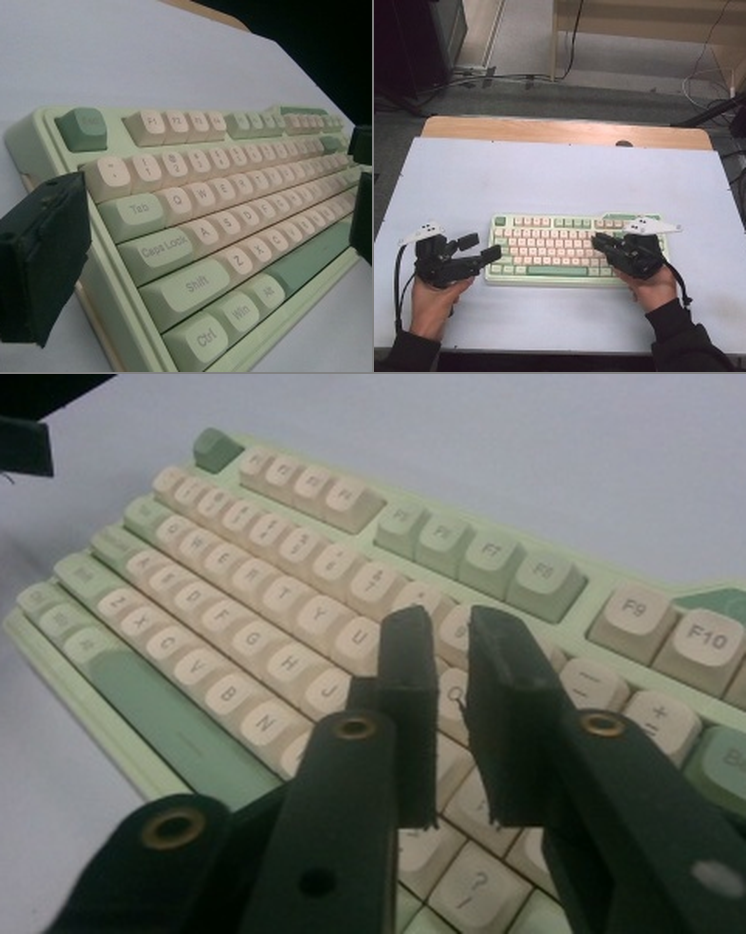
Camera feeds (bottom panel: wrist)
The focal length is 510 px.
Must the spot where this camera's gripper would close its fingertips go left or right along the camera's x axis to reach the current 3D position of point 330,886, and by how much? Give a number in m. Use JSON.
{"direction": "left", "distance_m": 0.022}

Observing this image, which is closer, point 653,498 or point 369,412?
point 653,498

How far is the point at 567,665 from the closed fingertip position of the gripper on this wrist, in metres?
0.040

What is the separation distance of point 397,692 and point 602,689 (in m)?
0.073

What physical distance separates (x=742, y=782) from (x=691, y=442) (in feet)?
0.593

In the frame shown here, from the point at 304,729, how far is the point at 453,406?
0.726 feet

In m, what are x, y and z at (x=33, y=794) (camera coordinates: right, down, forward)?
(-0.126, 0.053, 0.199)

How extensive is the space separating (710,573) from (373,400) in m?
0.220

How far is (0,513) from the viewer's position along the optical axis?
0.339m

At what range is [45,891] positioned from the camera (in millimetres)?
175

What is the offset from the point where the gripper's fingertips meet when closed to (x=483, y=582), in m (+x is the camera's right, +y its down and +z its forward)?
(0.018, -0.029, 0.047)

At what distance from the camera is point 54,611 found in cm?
21.3

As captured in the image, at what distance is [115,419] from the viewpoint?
38.2cm

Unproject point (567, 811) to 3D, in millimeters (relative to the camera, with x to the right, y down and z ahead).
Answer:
(27, 22, 69)

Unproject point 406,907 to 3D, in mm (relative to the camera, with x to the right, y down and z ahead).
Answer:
(8, 58, 116)

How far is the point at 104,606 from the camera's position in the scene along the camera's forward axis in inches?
8.06

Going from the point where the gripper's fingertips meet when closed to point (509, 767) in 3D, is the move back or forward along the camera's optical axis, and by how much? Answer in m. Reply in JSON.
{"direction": "back", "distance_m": 0.035}

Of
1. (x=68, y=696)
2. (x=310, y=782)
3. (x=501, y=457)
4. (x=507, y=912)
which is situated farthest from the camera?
(x=501, y=457)

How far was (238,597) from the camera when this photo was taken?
7.60 inches

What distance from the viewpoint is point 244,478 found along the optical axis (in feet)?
0.752

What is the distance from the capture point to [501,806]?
0.078 metres

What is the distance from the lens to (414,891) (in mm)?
117

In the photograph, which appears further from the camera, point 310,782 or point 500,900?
point 500,900

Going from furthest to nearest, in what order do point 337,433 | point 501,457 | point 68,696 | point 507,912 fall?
1. point 337,433
2. point 501,457
3. point 68,696
4. point 507,912

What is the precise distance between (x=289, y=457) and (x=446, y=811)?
0.540ft

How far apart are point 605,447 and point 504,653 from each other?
0.650 feet

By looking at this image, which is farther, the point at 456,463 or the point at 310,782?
the point at 456,463
